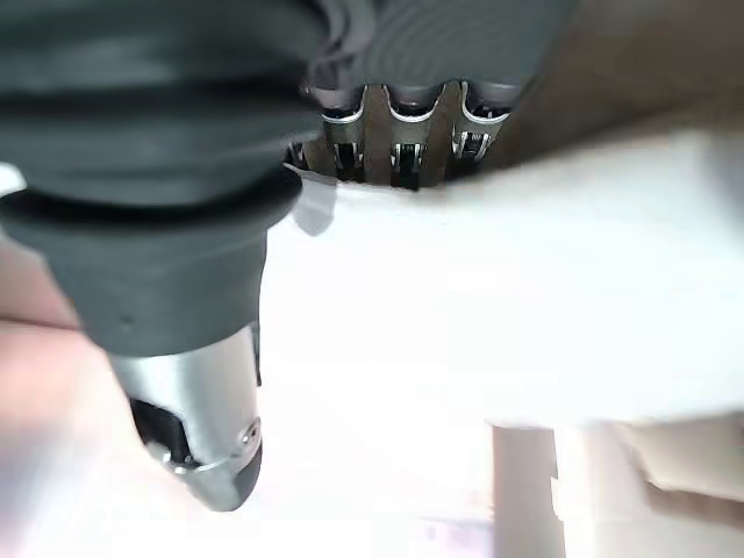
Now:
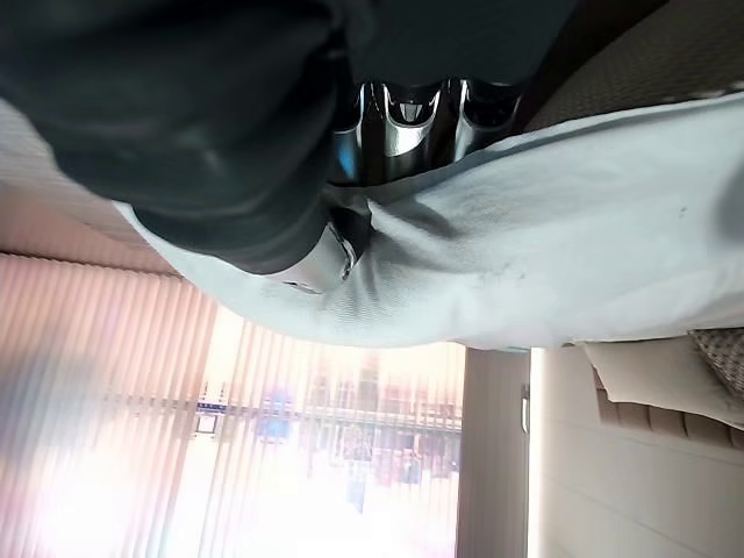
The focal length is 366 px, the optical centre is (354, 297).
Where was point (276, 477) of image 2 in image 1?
out of view
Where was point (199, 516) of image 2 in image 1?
out of view
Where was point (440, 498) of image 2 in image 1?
out of view
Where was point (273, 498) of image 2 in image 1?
out of view
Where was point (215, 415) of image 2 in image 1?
hidden
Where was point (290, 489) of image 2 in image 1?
out of view
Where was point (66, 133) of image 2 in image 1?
on the gripper
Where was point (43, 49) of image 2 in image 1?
on the gripper
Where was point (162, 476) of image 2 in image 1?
out of view
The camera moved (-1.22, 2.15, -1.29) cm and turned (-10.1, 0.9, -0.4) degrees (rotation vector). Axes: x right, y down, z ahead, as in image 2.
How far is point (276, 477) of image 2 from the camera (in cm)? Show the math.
Match in image 1: out of view, so can't triangulate
Depth: about 178.5 cm
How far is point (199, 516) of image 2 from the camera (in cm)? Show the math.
Match in image 1: out of view, so can't triangulate
Depth: about 171.6 cm
